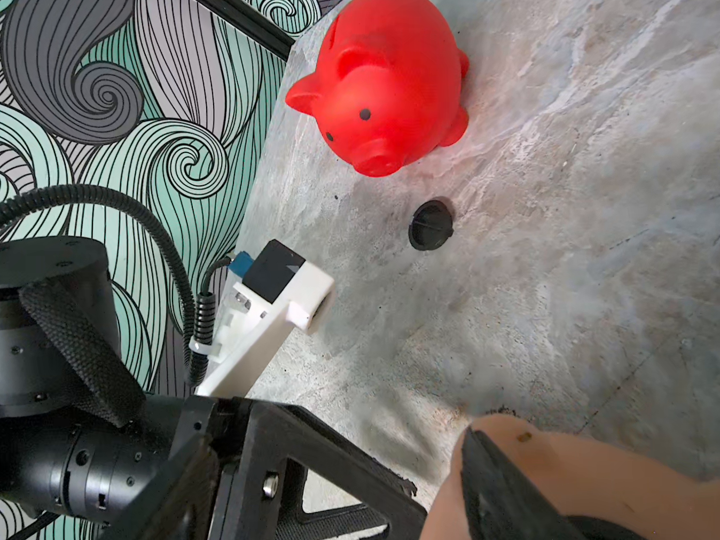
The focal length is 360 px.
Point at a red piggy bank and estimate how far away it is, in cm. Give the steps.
Position in the image: (388, 81)
Edges: (327, 145), (449, 27)
Size in the image = sqrt((449 - 327)^2 + (145 - 27)^2) = 170 px
True size ≈ 11.1 cm
Distance = focal length * true size / size in the image = 360 * 11.1 / 170 = 23.5 cm
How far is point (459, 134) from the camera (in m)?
0.266
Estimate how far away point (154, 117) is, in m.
0.585
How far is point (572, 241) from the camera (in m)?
0.188
